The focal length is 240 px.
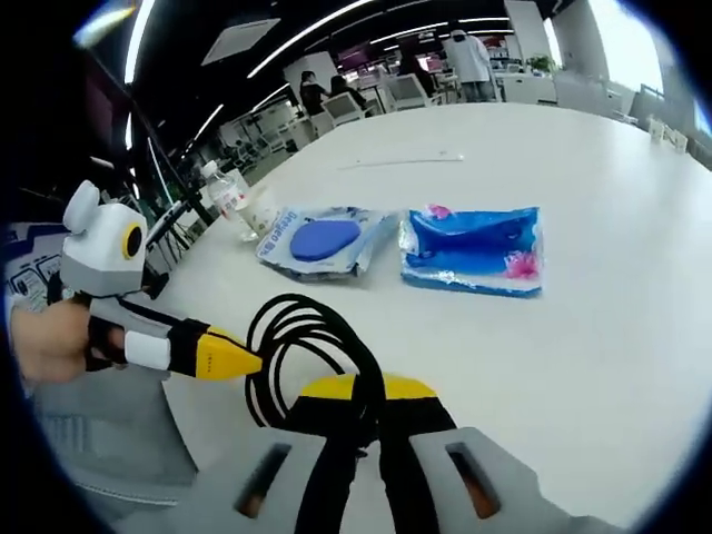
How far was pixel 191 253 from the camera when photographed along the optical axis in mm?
583

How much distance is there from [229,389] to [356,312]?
0.17m

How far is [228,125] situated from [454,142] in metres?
6.13

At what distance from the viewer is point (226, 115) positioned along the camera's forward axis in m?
4.01

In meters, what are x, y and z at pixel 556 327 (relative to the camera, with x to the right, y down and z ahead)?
(0.146, 0.044, 0.132)

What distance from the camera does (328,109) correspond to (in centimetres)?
253.1

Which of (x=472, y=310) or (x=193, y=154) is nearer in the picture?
(x=472, y=310)

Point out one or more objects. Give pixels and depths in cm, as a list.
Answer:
- blue packets (473, 251): 20.2 cm

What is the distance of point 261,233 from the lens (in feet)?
1.20

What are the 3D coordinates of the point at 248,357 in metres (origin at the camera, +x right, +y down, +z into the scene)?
(-0.078, 0.058, 0.134)

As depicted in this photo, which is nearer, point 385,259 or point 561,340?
point 561,340

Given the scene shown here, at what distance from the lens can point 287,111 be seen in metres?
4.46

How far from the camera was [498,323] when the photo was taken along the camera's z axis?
0.517ft

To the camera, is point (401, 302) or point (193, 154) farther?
point (193, 154)

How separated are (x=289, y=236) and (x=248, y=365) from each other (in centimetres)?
25.4

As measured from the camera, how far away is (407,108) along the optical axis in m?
2.14

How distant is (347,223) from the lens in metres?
0.31

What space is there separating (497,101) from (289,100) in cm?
475.2
